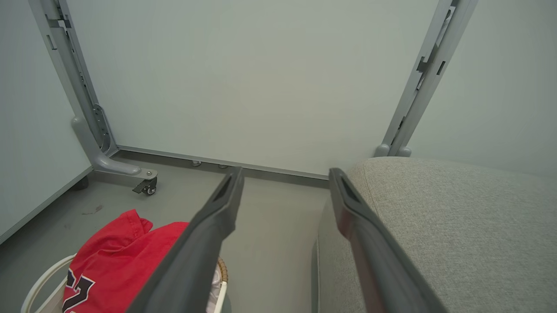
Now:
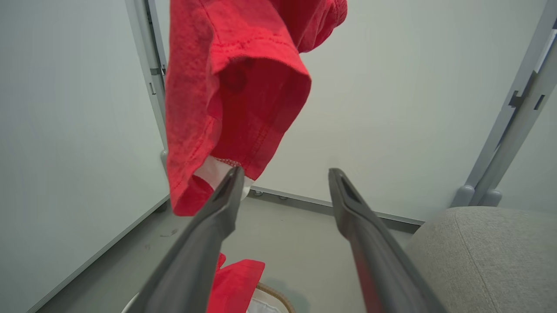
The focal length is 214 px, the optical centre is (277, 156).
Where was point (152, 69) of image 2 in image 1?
[51, 20]
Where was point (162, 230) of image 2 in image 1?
[83, 208]
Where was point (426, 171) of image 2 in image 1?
[350, 132]
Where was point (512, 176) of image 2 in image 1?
[418, 134]
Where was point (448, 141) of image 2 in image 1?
[368, 104]
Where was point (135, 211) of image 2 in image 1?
[46, 188]
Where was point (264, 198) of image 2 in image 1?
[203, 168]
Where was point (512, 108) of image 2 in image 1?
[420, 73]
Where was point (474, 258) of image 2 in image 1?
[373, 195]
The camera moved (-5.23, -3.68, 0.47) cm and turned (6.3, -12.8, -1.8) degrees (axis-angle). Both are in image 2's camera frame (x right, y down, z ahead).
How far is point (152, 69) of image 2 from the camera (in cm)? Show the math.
Match in image 1: (51, 20)
Lens distortion: too large to triangulate
Depth ≈ 64.7 cm
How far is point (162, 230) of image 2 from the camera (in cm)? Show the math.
Match in image 1: (83, 208)
Lens distortion: too large to triangulate
Depth ≈ 75.0 cm
